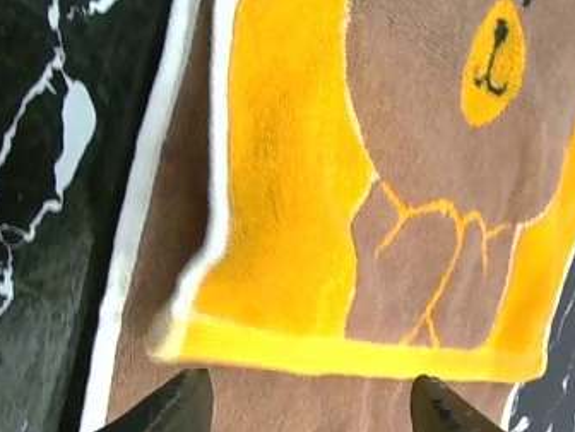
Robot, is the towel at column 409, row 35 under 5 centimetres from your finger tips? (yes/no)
no
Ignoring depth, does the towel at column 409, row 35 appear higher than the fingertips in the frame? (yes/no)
yes
